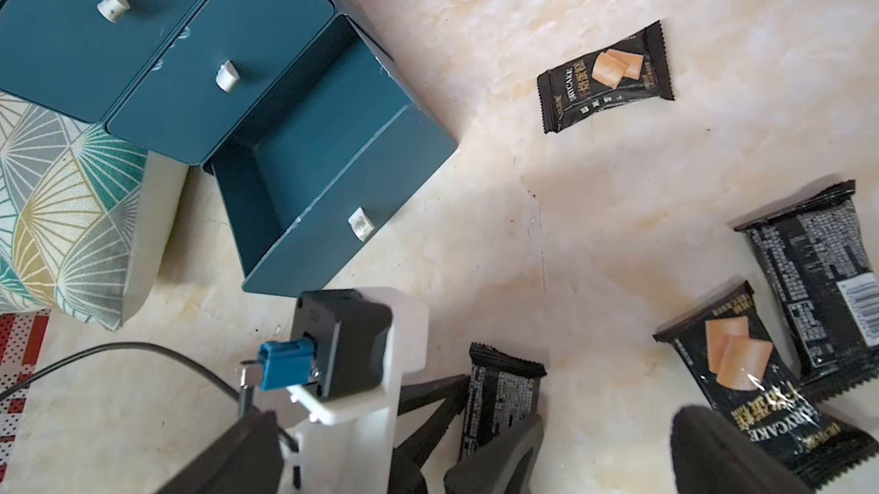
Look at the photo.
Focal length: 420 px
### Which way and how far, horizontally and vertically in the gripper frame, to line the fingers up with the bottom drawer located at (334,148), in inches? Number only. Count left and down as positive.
5.2, 1.9

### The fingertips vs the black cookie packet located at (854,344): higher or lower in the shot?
lower

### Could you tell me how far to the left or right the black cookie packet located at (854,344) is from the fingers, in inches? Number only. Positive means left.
-6.4

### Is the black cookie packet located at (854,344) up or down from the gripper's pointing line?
down

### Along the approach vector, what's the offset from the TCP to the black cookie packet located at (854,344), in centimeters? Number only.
7.5

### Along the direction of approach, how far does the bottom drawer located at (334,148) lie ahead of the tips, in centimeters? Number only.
32.2

